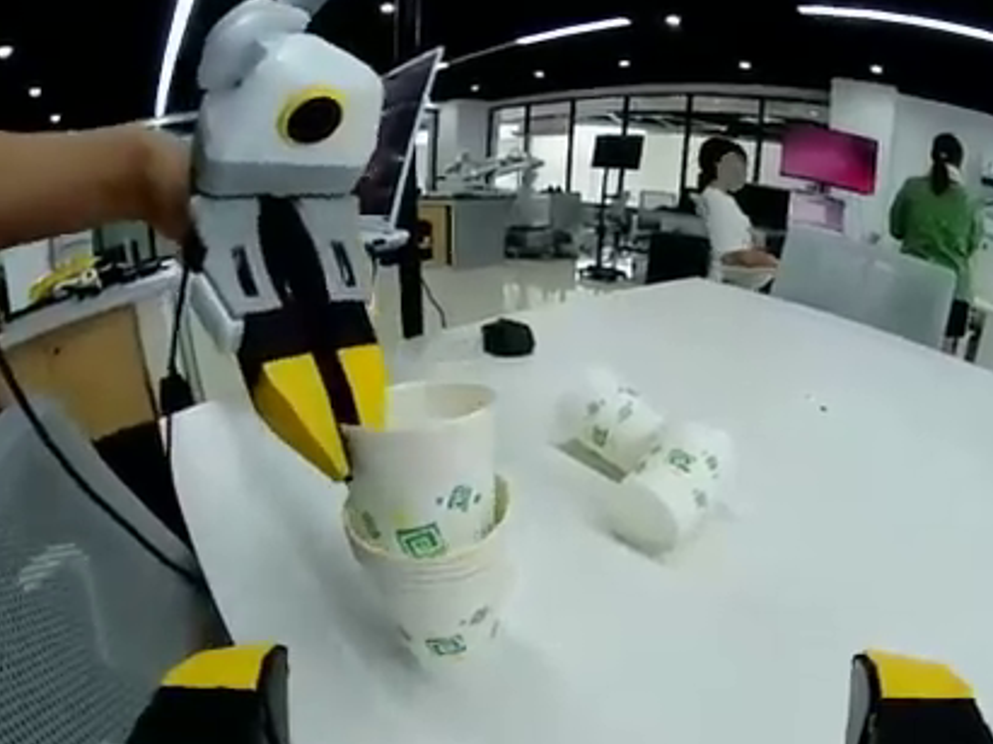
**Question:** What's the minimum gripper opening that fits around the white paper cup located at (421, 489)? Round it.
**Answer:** About 5 centimetres

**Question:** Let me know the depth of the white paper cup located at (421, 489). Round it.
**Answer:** About 17 centimetres

